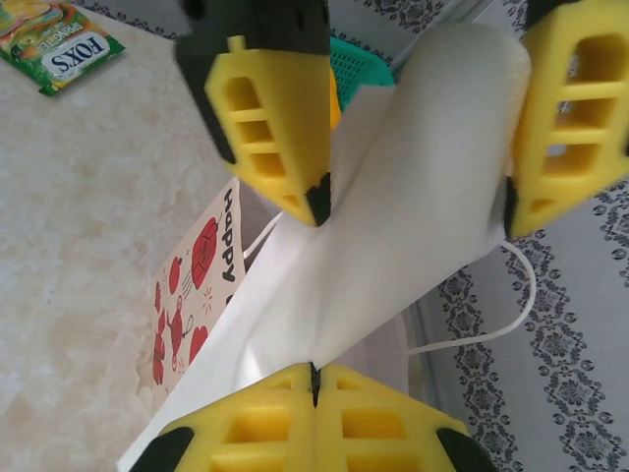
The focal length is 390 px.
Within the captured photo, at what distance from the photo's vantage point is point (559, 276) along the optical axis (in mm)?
518

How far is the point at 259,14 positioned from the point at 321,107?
4.5 cm

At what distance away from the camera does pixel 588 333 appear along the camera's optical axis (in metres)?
0.482

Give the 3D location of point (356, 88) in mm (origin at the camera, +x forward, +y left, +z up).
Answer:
(773, -83, 303)

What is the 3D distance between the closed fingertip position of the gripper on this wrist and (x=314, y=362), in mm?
8

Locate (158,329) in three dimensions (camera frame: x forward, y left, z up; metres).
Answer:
(0.413, 0.167, -0.096)

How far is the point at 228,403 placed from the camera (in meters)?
0.072

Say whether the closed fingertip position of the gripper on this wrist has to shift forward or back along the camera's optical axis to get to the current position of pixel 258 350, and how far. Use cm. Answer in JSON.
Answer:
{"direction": "forward", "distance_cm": 2.8}

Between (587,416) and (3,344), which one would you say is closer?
(3,344)

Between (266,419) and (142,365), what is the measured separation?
0.412 metres

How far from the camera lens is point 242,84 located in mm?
111

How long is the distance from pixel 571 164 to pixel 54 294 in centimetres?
46.7

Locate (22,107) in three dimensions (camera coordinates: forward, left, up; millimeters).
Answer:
(461, 352, 160)

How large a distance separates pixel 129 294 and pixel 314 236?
0.382 metres

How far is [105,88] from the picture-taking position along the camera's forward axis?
529 mm

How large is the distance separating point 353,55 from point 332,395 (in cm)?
74.1

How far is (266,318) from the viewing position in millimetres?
131

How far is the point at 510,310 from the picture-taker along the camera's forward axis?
1.870 ft

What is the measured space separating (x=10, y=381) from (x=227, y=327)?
13.24 inches

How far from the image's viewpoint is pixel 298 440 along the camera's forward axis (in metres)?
0.060

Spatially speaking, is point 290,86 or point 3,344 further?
point 3,344

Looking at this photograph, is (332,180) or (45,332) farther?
(45,332)

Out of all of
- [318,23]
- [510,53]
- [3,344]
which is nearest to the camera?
[510,53]

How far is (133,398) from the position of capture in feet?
1.341

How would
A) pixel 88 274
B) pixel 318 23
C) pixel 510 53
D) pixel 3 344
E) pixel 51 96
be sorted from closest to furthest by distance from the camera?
pixel 510 53
pixel 318 23
pixel 3 344
pixel 88 274
pixel 51 96

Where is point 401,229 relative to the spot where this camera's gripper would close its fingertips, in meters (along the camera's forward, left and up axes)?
(0.017, -0.024, 0.038)

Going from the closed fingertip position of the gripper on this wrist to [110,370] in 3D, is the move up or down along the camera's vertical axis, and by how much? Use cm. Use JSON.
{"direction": "down", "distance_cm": 10.3}
